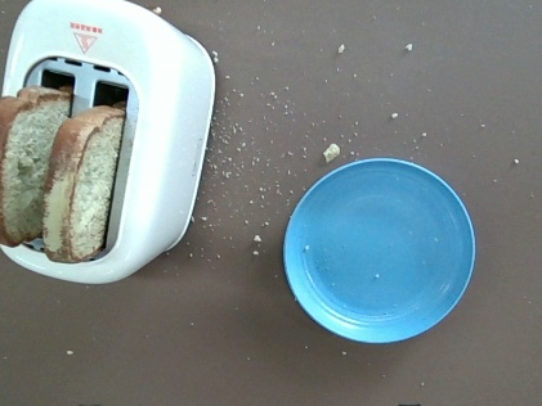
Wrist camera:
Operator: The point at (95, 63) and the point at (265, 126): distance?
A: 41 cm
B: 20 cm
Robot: B
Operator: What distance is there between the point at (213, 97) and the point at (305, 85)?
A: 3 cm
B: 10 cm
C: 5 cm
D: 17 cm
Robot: B
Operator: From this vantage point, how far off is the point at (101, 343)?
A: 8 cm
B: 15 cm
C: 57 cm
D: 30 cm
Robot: C
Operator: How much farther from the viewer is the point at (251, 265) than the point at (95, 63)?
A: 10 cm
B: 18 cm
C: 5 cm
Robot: B
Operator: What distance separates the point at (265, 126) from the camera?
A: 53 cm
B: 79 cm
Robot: A
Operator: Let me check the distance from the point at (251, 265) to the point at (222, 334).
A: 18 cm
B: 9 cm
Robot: B
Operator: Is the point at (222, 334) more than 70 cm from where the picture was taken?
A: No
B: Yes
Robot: A
